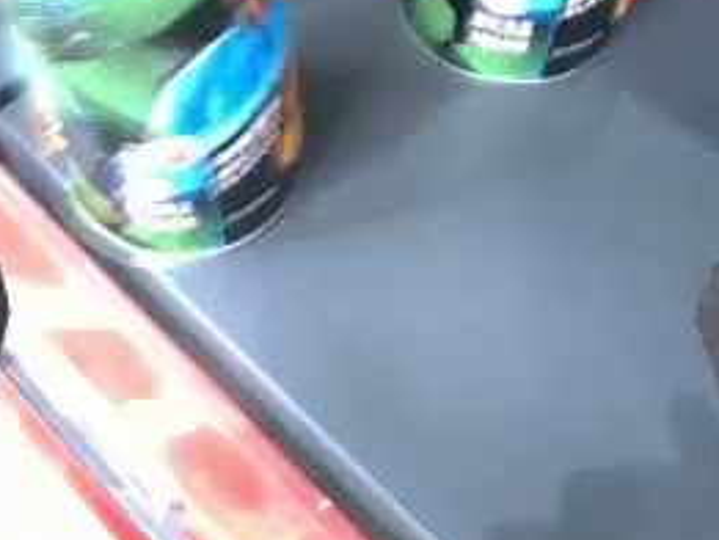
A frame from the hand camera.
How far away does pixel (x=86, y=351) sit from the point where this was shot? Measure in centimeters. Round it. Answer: 23 centimeters
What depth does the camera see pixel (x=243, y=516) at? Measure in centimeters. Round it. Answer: 21 centimeters
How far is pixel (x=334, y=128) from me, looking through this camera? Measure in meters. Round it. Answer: 0.26 meters
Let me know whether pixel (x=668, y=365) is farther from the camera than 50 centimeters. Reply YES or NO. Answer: NO
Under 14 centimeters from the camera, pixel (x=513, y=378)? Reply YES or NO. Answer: NO
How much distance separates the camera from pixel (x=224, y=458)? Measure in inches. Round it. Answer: 8 inches
